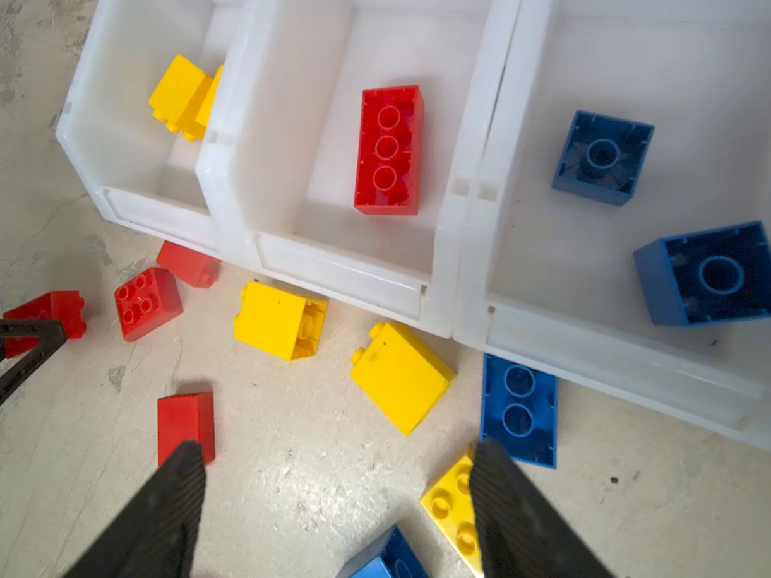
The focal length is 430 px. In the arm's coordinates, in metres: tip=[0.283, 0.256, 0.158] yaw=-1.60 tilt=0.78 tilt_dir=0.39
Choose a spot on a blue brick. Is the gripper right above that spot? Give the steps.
Blue brick: pixel (519, 421)
Spot straight below the gripper: (430, 406)
Gap right in the image ≈ 0.037 m
Gap up in the image ≈ -0.006 m
Image right, in the arm's axes = (cos(yaw), sin(yaw)) = (cos(-1.60), sin(-1.60)) = (-0.029, -1.000)
Image up, in the arm's axes = (-sin(yaw), cos(yaw)) = (1.000, -0.029)
Move = gap right * image right + gap up * image up = 0.037 * (-0.029, -1.000) + (-0.006) * (1.000, -0.029) = (-0.007, -0.037) m
Target = tip + move = (0.283, 0.256) + (-0.007, -0.037) = (0.276, 0.219) m
Length of the move = sqrt((-0.007)^2 + (-0.037)^2) = 0.038 m
Lined up (within 0.02 m)? 0.038 >= 0.02, so no
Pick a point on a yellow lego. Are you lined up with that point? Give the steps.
Yellow lego: pixel (401, 373)
Spot straight below the gripper: (430, 406)
Gap right in the image ≈ -0.013 m
Gap up in the image ≈ 0.013 m
Image right, in the arm's axes = (cos(yaw), sin(yaw)) = (cos(-1.60), sin(-1.60)) = (-0.029, -1.000)
Image up, in the arm's axes = (-sin(yaw), cos(yaw)) = (1.000, -0.029)
Move = gap right * image right + gap up * image up = -0.013 * (-0.029, -1.000) + 0.013 * (1.000, -0.029) = (0.013, 0.013) m
Target = tip + move = (0.283, 0.256) + (0.013, 0.013) = (0.296, 0.269) m
Length of the move = sqrt(0.013^2 + 0.013^2) = 0.018 m
Lined up (within 0.02 m)? 0.018 < 0.02, so yes
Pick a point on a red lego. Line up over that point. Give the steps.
Red lego: pixel (384, 190)
Spot straight below the gripper: (430, 406)
Gap right in the image ≈ -0.020 m
Gap up in the image ≈ 0.100 m
Image right, in the arm's axes = (cos(yaw), sin(yaw)) = (cos(-1.60), sin(-1.60)) = (-0.029, -1.000)
Image up, in the arm's axes = (-sin(yaw), cos(yaw)) = (1.000, -0.029)
Move = gap right * image right + gap up * image up = -0.020 * (-0.029, -1.000) + 0.100 * (1.000, -0.029) = (0.101, 0.017) m
Target = tip + move = (0.283, 0.256) + (0.101, 0.017) = (0.384, 0.273) m
Length of the move = sqrt(0.101^2 + 0.017^2) = 0.102 m
Lined up already (within 0.02 m)? 0.102 >= 0.02, so no
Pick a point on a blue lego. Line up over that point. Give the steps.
Blue lego: pixel (708, 274)
Spot straight below the gripper: (430, 406)
Gap right in the image ≈ 0.110 m
Gap up in the image ≈ 0.051 m
Image right, in the arm's axes = (cos(yaw), sin(yaw)) = (cos(-1.60), sin(-1.60)) = (-0.029, -1.000)
Image up, in the arm's axes = (-sin(yaw), cos(yaw)) = (1.000, -0.029)
Move = gap right * image right + gap up * image up = 0.110 * (-0.029, -1.000) + 0.051 * (1.000, -0.029) = (0.048, -0.111) m
Target = tip + move = (0.283, 0.256) + (0.048, -0.111) = (0.331, 0.145) m
Length of the move = sqrt(0.048^2 + (-0.111)^2) = 0.121 m
Lined up already (within 0.02 m)? 0.121 >= 0.02, so no
